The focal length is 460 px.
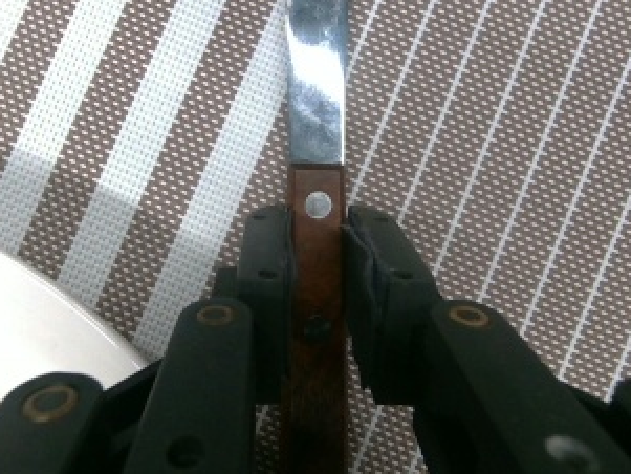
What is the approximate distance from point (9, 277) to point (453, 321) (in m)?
0.074

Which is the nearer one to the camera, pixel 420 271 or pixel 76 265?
pixel 420 271

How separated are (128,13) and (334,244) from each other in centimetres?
7.7

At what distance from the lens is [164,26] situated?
0.359 ft

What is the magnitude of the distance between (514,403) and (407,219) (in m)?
0.064

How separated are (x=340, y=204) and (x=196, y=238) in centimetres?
3.8

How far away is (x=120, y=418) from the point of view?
0.062m

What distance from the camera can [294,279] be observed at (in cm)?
8.8

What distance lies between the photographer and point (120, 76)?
10.8 centimetres

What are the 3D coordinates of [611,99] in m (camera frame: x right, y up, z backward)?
(0.074, 0.035, -0.120)

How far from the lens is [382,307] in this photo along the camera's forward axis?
7.6cm

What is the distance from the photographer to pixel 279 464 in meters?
0.090

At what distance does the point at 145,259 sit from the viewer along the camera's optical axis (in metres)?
0.107

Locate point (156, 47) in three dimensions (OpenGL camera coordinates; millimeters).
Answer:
(-39, 47, -109)

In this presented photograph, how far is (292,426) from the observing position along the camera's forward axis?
9.0 cm

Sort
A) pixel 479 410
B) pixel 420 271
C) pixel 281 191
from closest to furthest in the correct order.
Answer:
pixel 479 410
pixel 420 271
pixel 281 191

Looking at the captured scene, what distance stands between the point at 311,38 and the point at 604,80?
0.078 meters

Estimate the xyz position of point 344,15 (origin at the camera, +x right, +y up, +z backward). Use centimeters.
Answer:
(0.6, 4.6, -9.6)

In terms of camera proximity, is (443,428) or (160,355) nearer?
(443,428)

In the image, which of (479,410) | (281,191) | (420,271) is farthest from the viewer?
(281,191)

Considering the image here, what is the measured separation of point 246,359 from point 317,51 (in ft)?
0.211

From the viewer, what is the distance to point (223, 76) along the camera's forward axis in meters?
0.110
